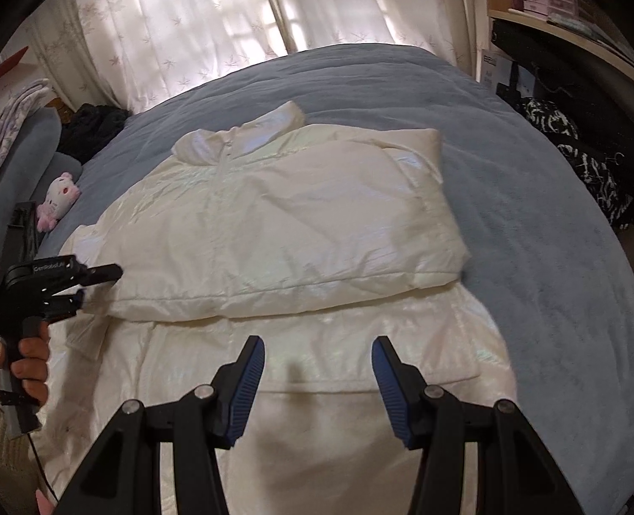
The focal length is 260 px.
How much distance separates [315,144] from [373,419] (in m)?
0.315

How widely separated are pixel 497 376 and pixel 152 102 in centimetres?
173.0

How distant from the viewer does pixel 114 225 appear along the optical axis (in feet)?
1.106

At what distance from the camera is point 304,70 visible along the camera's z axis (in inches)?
26.75

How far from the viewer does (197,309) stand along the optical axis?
0.202 metres

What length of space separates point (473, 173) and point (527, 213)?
8.9cm

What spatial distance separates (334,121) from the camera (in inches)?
16.74

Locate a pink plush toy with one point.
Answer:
(59, 199)

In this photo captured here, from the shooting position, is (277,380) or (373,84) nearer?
(277,380)

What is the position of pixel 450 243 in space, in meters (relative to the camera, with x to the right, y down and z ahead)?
(0.106, -0.013, 0.190)

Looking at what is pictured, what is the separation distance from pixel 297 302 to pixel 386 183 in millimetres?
130

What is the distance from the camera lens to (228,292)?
0.198m

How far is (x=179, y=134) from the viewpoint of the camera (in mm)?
572

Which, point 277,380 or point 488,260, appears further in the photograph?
point 488,260

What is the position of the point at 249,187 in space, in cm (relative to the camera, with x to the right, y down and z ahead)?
(-7.1, -7.5, 26.6)

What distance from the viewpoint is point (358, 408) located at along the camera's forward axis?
14.0 centimetres

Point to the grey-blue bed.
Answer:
(541, 220)

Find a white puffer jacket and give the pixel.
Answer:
(300, 245)

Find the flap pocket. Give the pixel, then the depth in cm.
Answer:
[423,351], 15.4 cm

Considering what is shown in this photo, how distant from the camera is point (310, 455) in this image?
4.93 inches

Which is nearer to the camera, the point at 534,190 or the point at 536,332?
the point at 536,332
